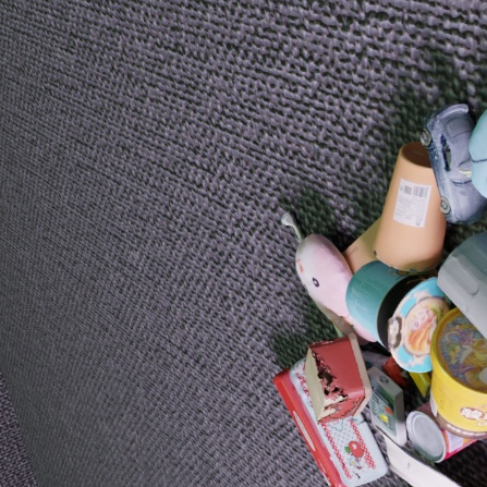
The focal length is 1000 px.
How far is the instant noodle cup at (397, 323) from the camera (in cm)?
113.0
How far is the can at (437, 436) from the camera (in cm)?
115.2
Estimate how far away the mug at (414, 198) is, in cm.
106.9
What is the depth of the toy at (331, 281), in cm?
127.9
